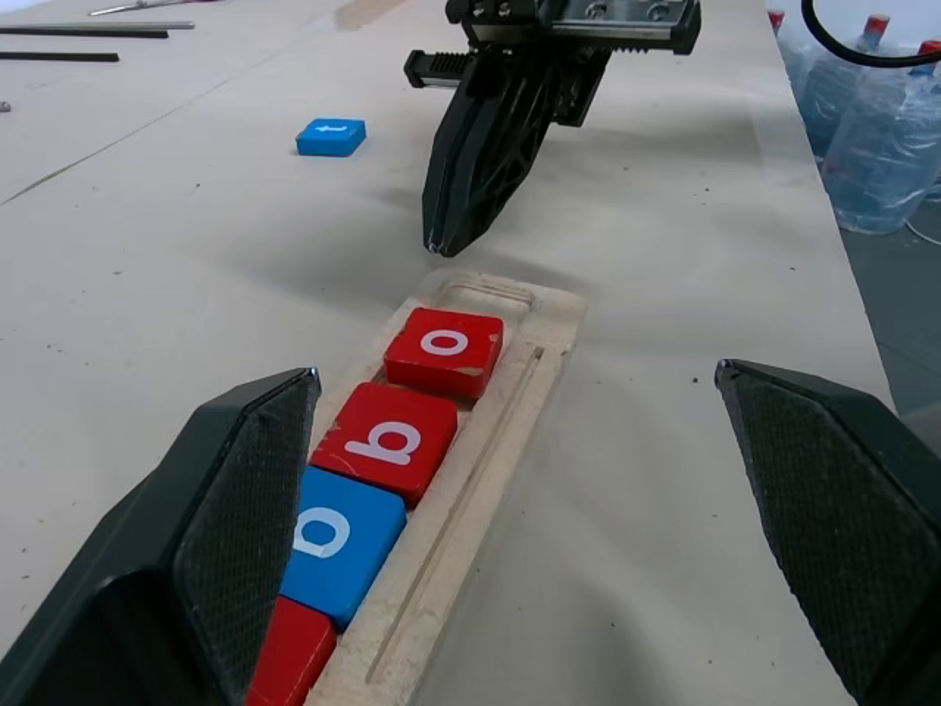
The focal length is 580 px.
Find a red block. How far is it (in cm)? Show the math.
Pixel: (446, 352)
Opposite edges: (390, 344), (496, 359)
Size in the image = √((496 − 390)² + (359 − 344)²) = 107 px
True size ≈ 3.2 cm
Distance from the camera = focal length × true size / size in the image = 580 × 3.2 / 107 = 17.3 cm
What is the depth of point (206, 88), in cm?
41.2
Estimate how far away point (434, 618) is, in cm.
12.4
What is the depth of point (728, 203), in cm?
26.9
